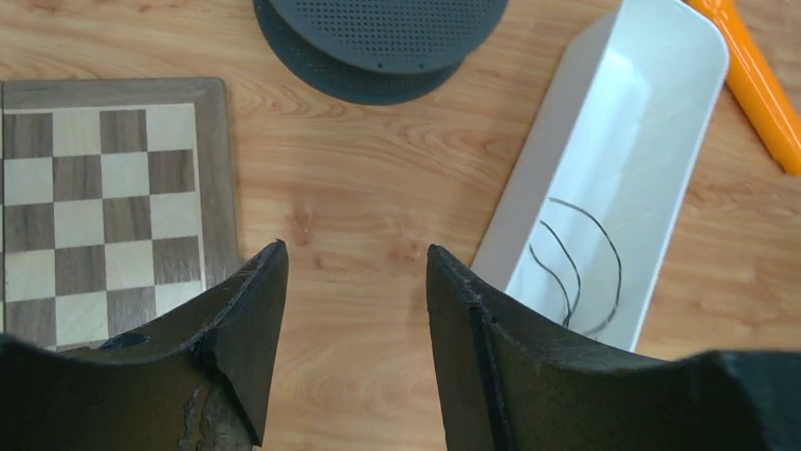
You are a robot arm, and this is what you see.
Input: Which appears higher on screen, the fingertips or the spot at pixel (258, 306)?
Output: the fingertips
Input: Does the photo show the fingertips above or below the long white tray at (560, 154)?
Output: below
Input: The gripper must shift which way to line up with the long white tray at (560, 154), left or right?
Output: right
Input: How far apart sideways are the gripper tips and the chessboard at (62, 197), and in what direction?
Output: left by 19.5 cm
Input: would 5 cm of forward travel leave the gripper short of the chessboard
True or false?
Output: true
